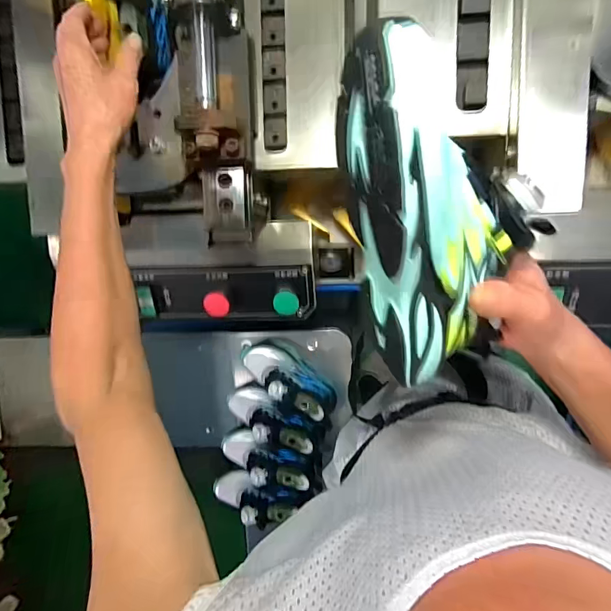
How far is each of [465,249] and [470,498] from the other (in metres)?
0.173

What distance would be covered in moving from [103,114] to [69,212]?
9.8cm

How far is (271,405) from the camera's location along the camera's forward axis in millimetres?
771

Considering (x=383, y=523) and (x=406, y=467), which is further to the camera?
(x=406, y=467)

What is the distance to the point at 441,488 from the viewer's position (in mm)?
327

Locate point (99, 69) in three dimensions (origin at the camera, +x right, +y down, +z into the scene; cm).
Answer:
(-19.4, -22.2, 40.5)

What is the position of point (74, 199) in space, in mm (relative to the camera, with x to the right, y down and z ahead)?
(-210, -96, 389)

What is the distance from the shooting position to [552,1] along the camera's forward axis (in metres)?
0.358

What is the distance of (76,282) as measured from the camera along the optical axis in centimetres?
38.0

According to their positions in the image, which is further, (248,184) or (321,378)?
(321,378)

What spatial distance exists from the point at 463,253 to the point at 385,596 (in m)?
0.200

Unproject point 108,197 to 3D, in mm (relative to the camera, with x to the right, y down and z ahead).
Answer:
(-189, -104, 411)

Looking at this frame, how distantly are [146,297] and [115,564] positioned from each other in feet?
1.500

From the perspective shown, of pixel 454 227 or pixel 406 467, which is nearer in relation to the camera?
pixel 454 227

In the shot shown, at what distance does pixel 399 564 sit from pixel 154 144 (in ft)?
1.630

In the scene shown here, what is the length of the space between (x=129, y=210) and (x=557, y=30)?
0.567 meters

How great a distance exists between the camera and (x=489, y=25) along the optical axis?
387mm

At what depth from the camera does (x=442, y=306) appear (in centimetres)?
26.3

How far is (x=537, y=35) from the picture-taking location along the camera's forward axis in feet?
1.188

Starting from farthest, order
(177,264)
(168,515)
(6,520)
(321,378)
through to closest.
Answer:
(6,520)
(321,378)
(177,264)
(168,515)

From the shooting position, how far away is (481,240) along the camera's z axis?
261 mm

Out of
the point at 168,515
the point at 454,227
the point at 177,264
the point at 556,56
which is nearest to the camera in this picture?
the point at 454,227

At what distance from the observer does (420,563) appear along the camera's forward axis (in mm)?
237
